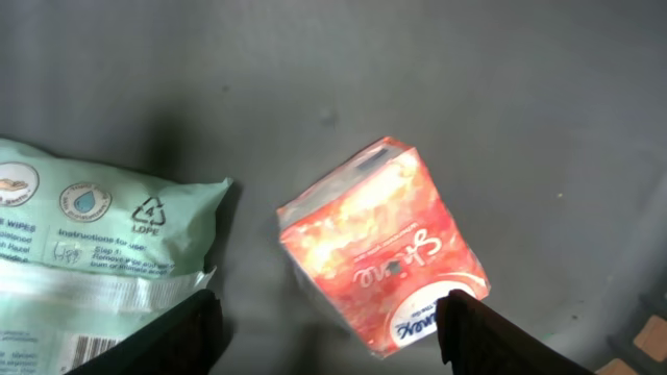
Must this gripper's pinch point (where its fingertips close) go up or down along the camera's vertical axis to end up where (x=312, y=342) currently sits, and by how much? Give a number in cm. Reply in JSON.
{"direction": "down", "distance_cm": 3.7}

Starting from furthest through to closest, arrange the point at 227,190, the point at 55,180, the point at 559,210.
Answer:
1. the point at 559,210
2. the point at 227,190
3. the point at 55,180

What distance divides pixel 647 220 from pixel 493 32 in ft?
0.418

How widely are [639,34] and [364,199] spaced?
132 millimetres

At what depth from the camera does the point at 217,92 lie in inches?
4.51

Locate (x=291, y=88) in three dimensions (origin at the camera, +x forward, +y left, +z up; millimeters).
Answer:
(118, 15, 35)

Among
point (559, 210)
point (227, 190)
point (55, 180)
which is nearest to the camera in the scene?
point (55, 180)

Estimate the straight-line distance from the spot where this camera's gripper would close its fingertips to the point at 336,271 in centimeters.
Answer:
1.2

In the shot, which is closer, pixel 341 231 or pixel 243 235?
pixel 341 231

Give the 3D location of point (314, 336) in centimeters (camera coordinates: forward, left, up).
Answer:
(15.4, 0.9, -6.8)

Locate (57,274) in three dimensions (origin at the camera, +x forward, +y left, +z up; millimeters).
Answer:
(97, 81, -25)

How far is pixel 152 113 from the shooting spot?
113mm

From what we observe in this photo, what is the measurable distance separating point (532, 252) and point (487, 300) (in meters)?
0.032

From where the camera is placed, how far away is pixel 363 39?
0.383 ft

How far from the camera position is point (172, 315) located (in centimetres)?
7.5

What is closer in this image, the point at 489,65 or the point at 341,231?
the point at 341,231

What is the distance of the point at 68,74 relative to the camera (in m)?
0.105

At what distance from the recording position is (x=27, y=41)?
0.331 feet

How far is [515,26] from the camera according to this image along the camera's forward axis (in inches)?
4.87

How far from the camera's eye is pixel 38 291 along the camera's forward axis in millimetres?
97

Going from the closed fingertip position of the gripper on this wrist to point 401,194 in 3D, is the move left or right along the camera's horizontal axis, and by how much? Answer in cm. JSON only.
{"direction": "right", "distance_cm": 2.1}

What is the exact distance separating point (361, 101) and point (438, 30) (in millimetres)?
37

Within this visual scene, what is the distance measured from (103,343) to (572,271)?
20.6cm

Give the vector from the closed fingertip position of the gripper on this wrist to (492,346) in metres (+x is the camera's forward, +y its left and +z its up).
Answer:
(-0.025, -0.034, 0.001)

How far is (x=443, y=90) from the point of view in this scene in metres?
0.128
